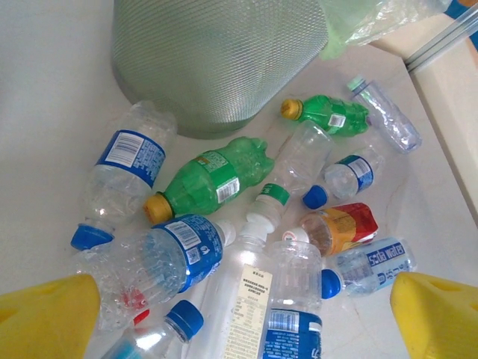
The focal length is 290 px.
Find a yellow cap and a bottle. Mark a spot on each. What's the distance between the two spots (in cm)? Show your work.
Yellow cap: pixel (158, 211), depth ≈ 27.7 cm
Bottle: pixel (123, 175), depth ≈ 26.1 cm
Difference across the image ≈ 4.3 cm
Depth difference = 27.7 - 26.1 = 1.6 cm
Straight-line distance = √(difference across the image² + depth difference²) = √(4.3² + 1.6²) = 4.6 cm
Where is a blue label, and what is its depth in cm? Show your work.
Position in the image: (130, 151)
Edges: (108, 144), (160, 166)
Apparent span = √((160 - 108)² + (166 - 144)²) = 56 px
Real span ≈ 5.2 cm
Depth = focal length × real span / apparent span = 290 × 5.2 / 56 = 26.9 cm
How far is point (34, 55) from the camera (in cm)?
32.2
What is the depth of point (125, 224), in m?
0.269
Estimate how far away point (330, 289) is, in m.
0.336
